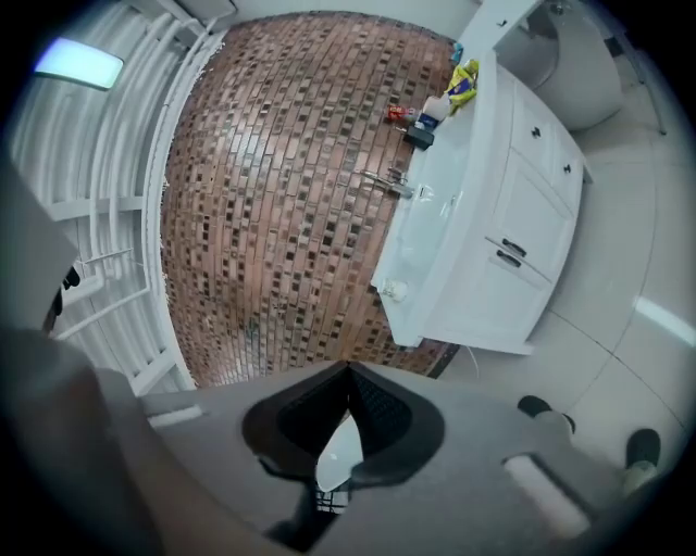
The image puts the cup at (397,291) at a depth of 21.6 in.
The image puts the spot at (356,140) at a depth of 26.8 in.
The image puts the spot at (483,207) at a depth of 13.1 in.
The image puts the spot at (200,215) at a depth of 31.4 in.
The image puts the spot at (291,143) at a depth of 27.0 in.
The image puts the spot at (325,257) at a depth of 34.5 in.
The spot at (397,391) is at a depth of 2.7 in.
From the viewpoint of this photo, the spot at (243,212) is 31.4 in away.
